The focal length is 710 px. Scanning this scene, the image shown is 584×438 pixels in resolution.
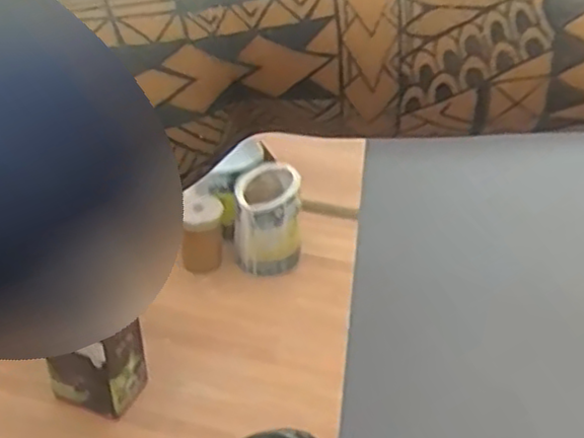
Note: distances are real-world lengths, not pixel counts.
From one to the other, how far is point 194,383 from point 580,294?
1098mm

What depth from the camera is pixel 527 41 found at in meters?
0.262

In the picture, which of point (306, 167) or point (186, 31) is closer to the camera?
point (186, 31)

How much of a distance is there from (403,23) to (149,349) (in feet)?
4.189

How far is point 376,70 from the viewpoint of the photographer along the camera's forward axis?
0.265m

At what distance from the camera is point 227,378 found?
145.1cm

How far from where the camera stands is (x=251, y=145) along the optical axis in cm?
165.4

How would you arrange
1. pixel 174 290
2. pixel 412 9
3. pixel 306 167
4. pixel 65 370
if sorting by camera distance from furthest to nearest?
1. pixel 306 167
2. pixel 174 290
3. pixel 65 370
4. pixel 412 9

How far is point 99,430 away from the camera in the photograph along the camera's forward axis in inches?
50.99

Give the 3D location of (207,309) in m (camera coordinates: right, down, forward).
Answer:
(-0.184, 0.197, 1.544)

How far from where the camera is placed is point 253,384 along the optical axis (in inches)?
57.31

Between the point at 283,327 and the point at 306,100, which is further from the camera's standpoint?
the point at 283,327

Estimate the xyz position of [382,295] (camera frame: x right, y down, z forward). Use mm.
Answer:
(59, 49, 464)

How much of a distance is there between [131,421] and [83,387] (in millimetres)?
119

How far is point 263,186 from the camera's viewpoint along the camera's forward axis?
1636 mm

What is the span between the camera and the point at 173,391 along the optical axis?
54.56 inches

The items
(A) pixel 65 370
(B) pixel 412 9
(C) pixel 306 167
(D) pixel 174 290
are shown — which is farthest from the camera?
(C) pixel 306 167

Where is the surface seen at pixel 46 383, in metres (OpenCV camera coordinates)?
(-0.463, 0.311, 1.331)

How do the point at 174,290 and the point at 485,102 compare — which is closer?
the point at 485,102

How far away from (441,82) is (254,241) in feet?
4.284

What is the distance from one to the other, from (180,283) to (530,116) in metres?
1.326

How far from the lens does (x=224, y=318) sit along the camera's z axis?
60.80 inches

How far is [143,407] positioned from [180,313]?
241mm
